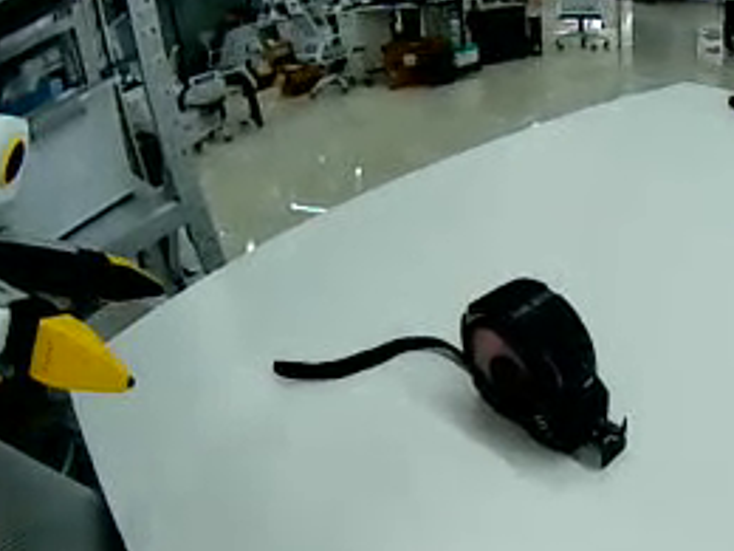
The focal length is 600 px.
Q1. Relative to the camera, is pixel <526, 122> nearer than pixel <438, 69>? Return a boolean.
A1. True

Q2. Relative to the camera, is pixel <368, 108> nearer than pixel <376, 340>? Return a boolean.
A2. False

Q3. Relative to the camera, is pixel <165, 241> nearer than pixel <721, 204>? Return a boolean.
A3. False

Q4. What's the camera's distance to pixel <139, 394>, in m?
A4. About 0.51 m

